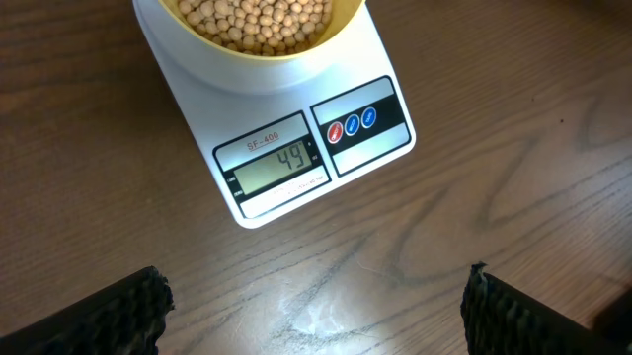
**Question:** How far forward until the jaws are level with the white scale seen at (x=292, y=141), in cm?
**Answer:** 14.1

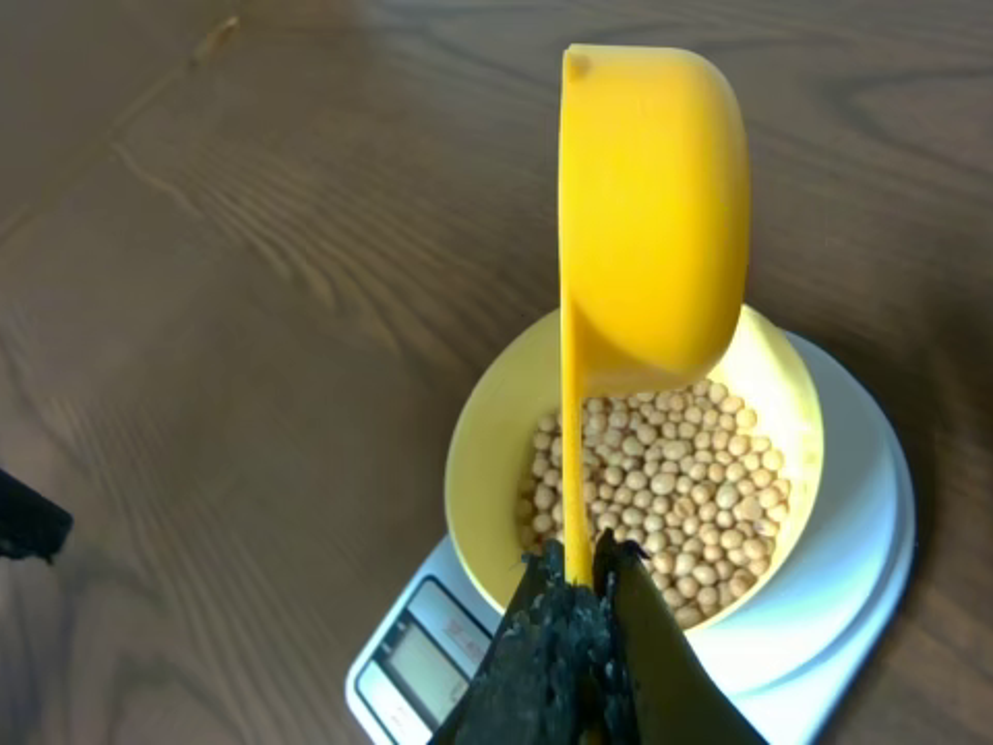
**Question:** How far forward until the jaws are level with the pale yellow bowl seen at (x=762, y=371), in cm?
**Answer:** 11.9

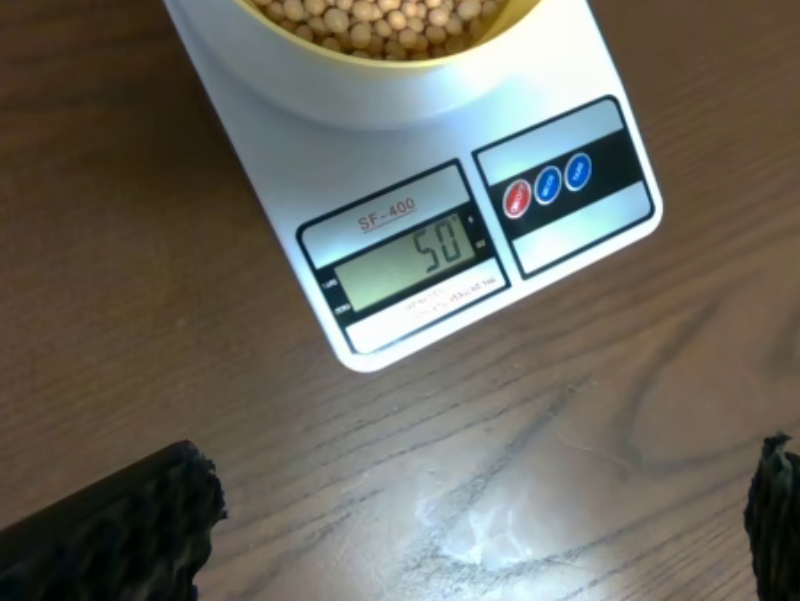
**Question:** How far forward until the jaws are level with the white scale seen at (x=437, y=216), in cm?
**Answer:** 14.1

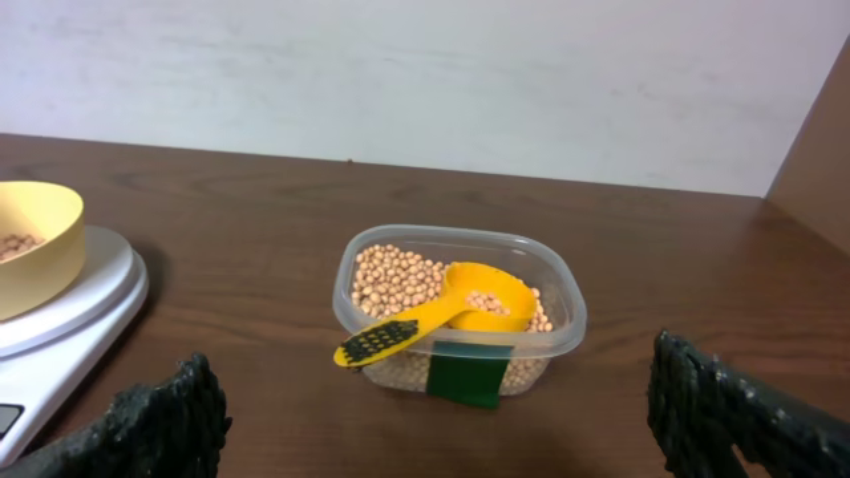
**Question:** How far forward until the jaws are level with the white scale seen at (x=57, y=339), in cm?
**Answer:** 14.3

